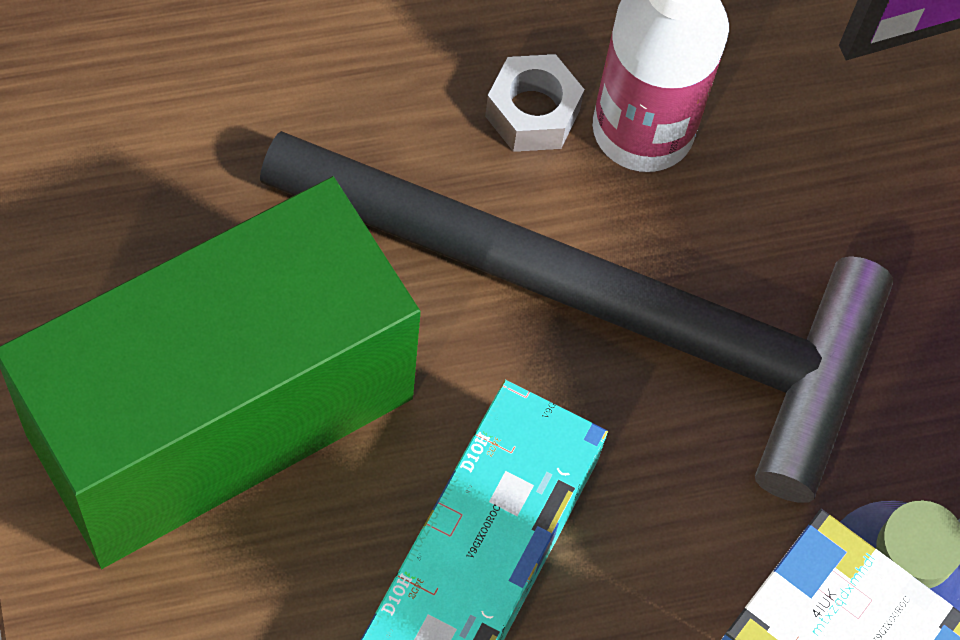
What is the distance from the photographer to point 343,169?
0.956m

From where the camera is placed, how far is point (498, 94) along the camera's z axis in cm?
98.1

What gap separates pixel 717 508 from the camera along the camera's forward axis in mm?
931

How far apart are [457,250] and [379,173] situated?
1.95 inches

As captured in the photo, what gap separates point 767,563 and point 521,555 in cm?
11.6

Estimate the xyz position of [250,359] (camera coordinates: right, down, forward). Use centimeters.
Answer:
(-8.9, 1.5, 83.9)

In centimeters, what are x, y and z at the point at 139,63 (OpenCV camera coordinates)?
(-15.8, -11.9, 99.9)

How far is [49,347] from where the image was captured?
0.836 metres

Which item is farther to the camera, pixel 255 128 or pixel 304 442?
pixel 255 128

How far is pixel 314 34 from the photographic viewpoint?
1.011 meters

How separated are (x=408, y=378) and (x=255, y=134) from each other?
0.151 metres

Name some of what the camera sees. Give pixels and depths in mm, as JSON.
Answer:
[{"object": "nut", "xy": [541, 80], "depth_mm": 996}, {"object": "box", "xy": [215, 369], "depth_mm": 836}]

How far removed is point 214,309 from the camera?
2.777 ft

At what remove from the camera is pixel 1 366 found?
0.838 meters

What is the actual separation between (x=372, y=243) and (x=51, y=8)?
9.60 inches

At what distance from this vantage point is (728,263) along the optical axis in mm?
978

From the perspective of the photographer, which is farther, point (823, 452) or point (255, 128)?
point (255, 128)
